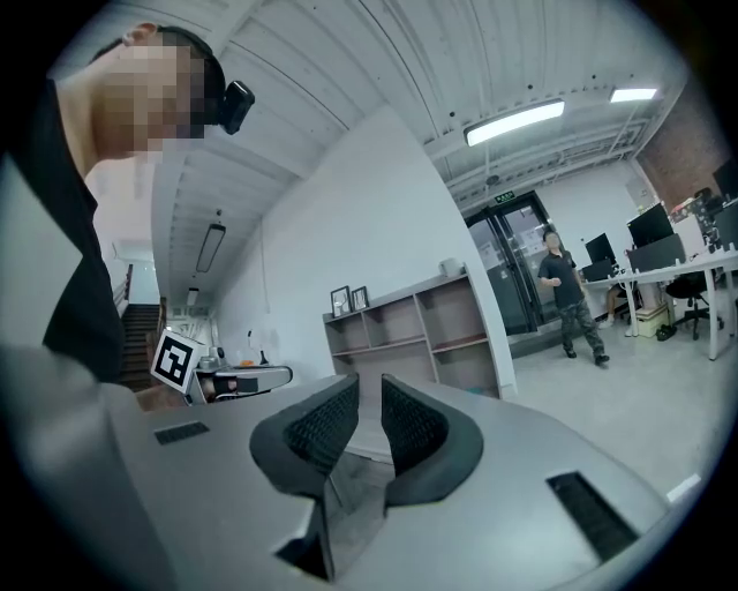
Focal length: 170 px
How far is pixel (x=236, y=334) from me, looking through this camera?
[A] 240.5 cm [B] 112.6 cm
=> A
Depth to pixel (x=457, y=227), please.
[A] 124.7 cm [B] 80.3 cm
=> B
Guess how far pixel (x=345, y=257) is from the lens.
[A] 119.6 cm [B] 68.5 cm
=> A
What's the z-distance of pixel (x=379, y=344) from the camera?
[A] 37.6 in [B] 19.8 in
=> A
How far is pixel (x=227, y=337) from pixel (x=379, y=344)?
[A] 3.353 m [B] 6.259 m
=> A
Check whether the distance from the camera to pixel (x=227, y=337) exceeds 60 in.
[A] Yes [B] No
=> A
